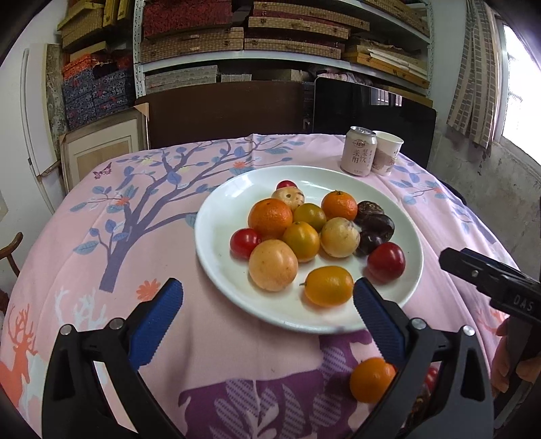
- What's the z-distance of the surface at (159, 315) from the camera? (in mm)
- approx. 82 mm
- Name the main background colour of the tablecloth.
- Pink
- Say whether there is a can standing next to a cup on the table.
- Yes, there is.
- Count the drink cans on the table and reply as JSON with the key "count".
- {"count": 1}
